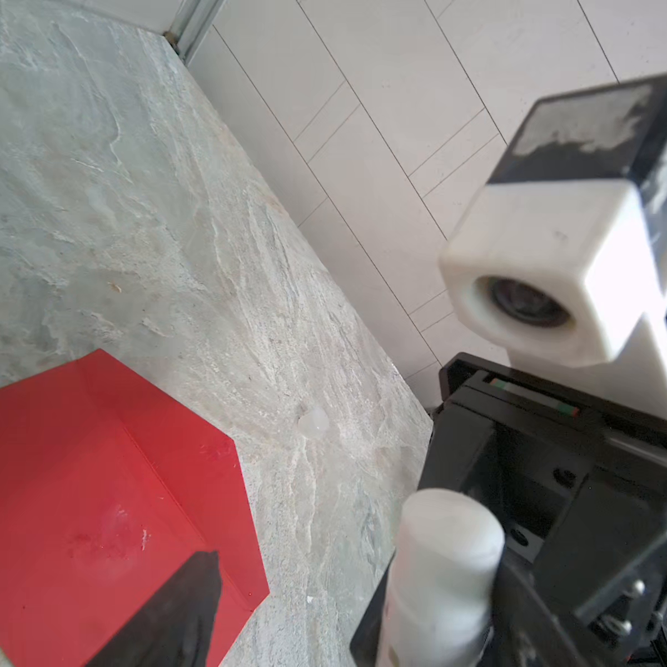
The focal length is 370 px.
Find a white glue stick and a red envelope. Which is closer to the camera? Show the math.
White glue stick: pixel (451, 536), depth ≈ 7.8 cm
Red envelope: pixel (61, 487), depth ≈ 23.2 cm
Compare the depths: 7.8 < 23.2
Closer: white glue stick
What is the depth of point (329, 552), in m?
0.370
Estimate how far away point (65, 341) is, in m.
0.272
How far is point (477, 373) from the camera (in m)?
0.144
